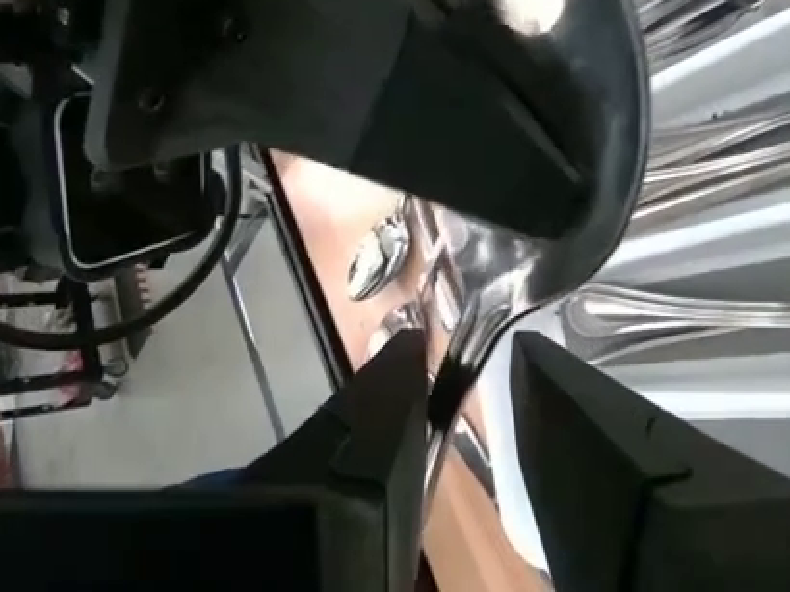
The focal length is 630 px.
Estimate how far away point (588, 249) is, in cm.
10.2
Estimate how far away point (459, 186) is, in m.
0.106
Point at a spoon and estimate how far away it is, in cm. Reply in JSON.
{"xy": [380, 257], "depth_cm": 39.9}
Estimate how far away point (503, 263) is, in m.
0.112
